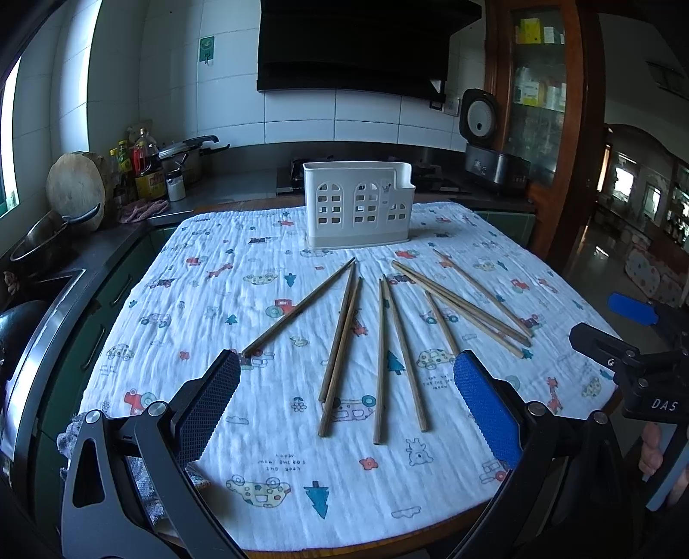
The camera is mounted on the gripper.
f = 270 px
> how about the printed cloth near (x=207, y=310), is it farther than 600 millimetres from the camera
Answer yes or no.
no
> What's the depth to the spot at pixel (x=390, y=470), in mm? No need to be exact. Leave out the unit.
170
> Depth to the chopsticks near (x=344, y=336), please. In mm, please. No need to be exact. Leave out the unit.
287
